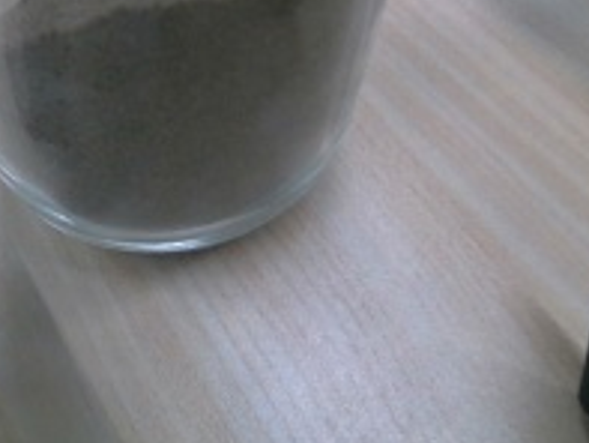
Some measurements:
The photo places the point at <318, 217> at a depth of three inches.
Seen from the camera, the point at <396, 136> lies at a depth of three inches.
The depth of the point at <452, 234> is three inches.
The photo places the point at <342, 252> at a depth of three inches.
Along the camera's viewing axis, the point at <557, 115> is three inches out.
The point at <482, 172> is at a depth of three inches.
